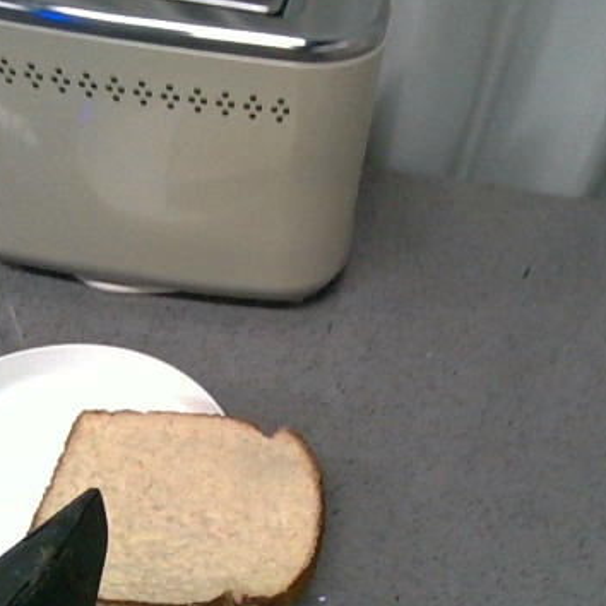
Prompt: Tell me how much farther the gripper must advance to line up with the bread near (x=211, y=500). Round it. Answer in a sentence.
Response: The along-axis distance from the fingertips to the bread near (x=211, y=500) works out to 17 cm.

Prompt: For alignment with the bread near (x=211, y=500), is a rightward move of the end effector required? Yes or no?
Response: no

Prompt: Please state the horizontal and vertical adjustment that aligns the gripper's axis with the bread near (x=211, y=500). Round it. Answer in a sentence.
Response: The alignment correction needed for the bread near (x=211, y=500) in the gripper's own frame is 6 cm to the left and 15 cm down.

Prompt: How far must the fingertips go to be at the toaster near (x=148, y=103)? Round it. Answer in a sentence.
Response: The gap between the jaw tips and the toaster near (x=148, y=103) is about 29 cm.

